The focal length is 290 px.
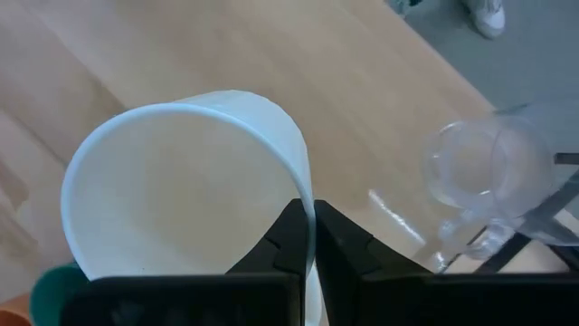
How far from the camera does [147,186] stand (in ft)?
0.422

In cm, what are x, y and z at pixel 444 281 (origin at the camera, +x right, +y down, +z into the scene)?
(2.0, 1.5, 3.7)

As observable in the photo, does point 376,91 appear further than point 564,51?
No

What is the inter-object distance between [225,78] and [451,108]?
0.566 feet

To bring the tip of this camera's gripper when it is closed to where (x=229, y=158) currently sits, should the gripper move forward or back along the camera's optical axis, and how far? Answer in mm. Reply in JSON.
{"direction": "forward", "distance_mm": 37}

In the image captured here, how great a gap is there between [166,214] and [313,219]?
7.7 cm

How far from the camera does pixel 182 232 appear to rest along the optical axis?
137mm

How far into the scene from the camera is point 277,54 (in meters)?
0.225

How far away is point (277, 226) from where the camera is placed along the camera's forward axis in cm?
8.2

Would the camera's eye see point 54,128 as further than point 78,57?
Yes

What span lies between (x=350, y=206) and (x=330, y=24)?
0.454 feet

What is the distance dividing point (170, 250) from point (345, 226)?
0.087 m

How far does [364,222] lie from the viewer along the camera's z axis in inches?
8.77

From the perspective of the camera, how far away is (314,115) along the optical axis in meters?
0.224

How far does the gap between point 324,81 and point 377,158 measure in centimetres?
7.1

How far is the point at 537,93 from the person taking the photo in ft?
3.997

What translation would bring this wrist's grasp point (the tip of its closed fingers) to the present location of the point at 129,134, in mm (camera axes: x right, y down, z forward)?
(-73, -29, 6)

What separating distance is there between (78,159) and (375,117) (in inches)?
7.37

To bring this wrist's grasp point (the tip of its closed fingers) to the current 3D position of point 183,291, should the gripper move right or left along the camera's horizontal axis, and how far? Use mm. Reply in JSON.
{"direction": "left", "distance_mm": 23}

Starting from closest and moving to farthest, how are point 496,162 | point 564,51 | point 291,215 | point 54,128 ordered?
point 291,215
point 496,162
point 54,128
point 564,51

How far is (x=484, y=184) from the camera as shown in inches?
8.37

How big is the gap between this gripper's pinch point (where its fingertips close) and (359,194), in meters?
0.122

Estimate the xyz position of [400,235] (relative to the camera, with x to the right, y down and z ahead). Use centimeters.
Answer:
(8.4, 5.6, 22.1)

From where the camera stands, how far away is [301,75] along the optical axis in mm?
224

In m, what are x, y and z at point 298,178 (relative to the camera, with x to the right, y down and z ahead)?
(0.003, 0.005, 0.089)

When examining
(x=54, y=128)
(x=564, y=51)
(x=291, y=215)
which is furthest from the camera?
(x=564, y=51)
